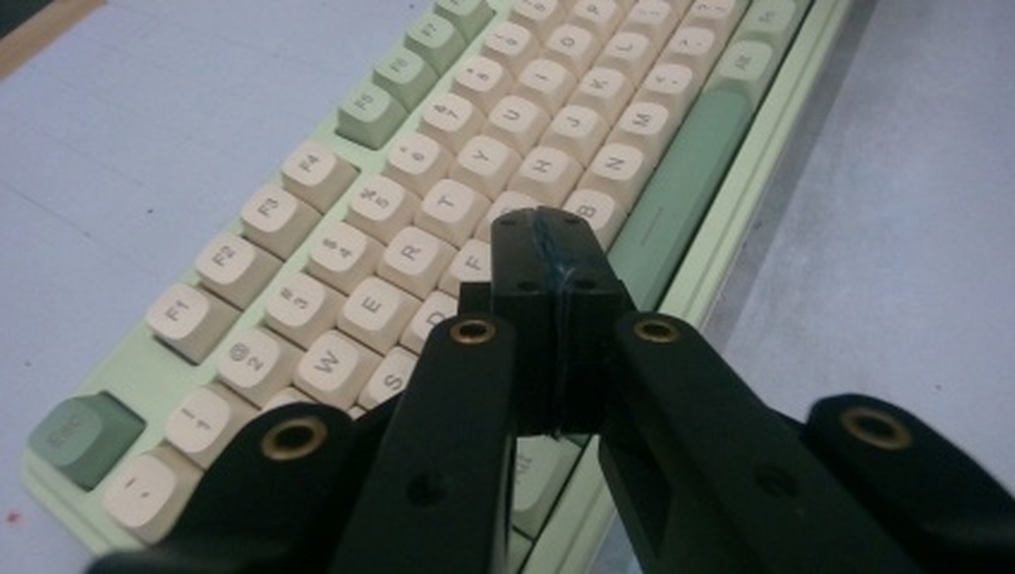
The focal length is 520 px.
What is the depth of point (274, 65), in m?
0.255
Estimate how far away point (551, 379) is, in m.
0.087
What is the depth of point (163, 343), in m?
0.148
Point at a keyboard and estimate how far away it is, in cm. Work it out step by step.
Position in the image: (602, 108)
Endpoints: (123, 340), (821, 62)
Size in the image = sqrt((821 - 123)**2 + (340 - 62)**2) = 751 px
Physical size ~ 23.6 cm
Depth = focal length * physical size / size in the image = 520 * 23.6 / 751 = 16.3 cm
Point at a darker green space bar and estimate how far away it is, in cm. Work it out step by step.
Position in the image: (654, 240)
Endpoints: (652, 179), (706, 208)
Size in the image = sqrt((706 - 652)**2 + (208 - 179)**2) = 61 px
Physical size ~ 1.7 cm
Depth = focal length * physical size / size in the image = 520 * 1.7 / 61 = 14.5 cm
